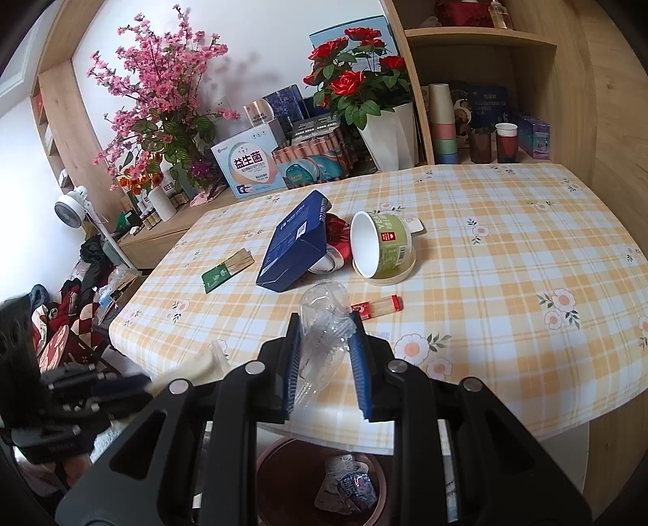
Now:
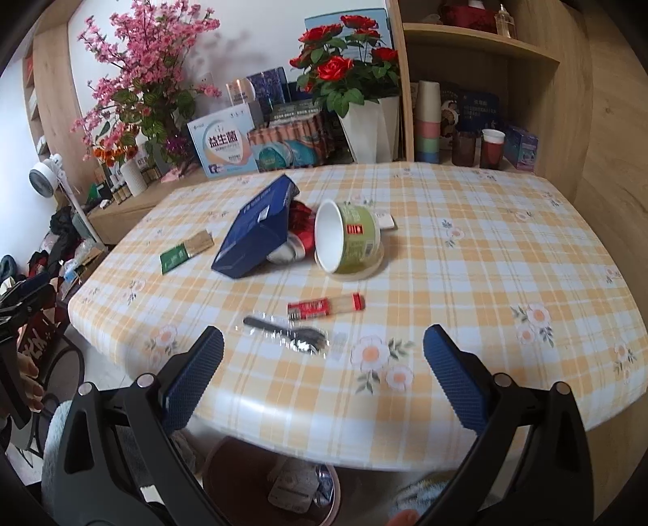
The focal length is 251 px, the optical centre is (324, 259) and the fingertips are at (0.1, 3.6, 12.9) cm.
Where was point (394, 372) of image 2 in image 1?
[434, 363]
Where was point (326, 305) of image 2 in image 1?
[368, 309]
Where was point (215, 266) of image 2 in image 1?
[259, 282]
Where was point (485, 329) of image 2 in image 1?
[515, 318]
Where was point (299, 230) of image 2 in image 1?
[336, 242]
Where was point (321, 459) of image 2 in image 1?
[370, 451]
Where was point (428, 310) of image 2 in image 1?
[461, 305]
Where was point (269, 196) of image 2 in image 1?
[304, 212]
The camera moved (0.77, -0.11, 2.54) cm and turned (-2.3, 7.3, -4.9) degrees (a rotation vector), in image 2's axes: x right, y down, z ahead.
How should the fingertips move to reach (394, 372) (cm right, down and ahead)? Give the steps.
Same point in image 1: (434, 363)
Lens distortion: too large to triangulate
Depth ≈ 21.6 cm
Right of the camera ≈ 6.7 cm
Down from the camera ≈ 10.8 cm
Offset = (right, down, depth) - fingertips = (6.7, 10.8, 21.6) - (0.1, 3.6, 12.9) = (6.6, 7.2, 8.7) cm
If I closed now, would that point be between the fingertips? no
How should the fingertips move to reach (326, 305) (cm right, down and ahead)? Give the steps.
Same point in image 1: (368, 309)
Lens distortion: small
Corrected for the turn = (368, 309) rotated by (2.3, -7.3, 4.9) degrees = (332, 300)
Shift in x = 332 - 326 = 6 px, too small to triangulate
Depth ≈ 28.0 cm
Right of the camera = (x - centre x) · depth / focal length = (326 - 324) · 28.0 / 251 = 0.2 cm
Down from the camera = (y - centre y) · depth / focal length = (305 - 259) · 28.0 / 251 = 5.1 cm
Offset = (right, down, depth) - fingertips = (0.2, 5.1, 28.0) - (0.1, 3.6, 12.9) = (0.1, 1.5, 15.1) cm
If I closed now, would that point be between the fingertips? no
